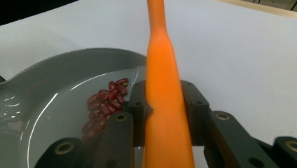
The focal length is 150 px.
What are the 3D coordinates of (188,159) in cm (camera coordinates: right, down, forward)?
(1.8, 3.4, 6.8)

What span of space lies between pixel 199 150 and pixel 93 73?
0.148 metres

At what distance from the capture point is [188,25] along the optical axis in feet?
0.911

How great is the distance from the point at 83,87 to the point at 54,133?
0.205 ft

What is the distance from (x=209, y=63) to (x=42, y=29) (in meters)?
0.302

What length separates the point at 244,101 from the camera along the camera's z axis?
16.6 centimetres

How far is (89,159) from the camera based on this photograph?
5.9 cm

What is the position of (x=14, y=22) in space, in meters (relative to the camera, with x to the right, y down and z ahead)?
(-0.268, -0.125, 0.303)

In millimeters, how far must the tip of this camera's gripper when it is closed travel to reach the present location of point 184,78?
88

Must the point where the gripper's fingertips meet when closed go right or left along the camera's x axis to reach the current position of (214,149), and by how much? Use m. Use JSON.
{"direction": "right", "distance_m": 0.020}

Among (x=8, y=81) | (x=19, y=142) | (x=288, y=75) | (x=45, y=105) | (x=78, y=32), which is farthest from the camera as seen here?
(x=78, y=32)

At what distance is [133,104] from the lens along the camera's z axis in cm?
8.0

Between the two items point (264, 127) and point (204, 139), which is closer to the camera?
point (204, 139)

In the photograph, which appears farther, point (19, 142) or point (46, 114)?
point (46, 114)

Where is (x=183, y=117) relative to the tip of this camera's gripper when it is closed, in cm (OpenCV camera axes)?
(1.0, 1.0, -3.0)

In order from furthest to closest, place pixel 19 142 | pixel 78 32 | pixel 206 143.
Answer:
pixel 78 32 > pixel 19 142 > pixel 206 143

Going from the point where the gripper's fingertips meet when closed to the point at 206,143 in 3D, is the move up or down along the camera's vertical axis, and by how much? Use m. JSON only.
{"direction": "down", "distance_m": 0.021}

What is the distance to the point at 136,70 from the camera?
20.2 centimetres

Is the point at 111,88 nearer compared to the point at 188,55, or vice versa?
the point at 111,88

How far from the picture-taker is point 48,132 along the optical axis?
13.9 centimetres

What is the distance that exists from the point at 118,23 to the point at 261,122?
0.872 feet

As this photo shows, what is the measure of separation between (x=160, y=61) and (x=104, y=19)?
0.238m

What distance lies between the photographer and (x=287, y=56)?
0.702 ft

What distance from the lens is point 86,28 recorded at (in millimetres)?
278

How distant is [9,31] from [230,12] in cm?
42.7

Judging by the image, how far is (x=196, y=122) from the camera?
7.9cm

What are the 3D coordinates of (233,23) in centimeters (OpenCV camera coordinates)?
(15.7, -11.2, 27.8)
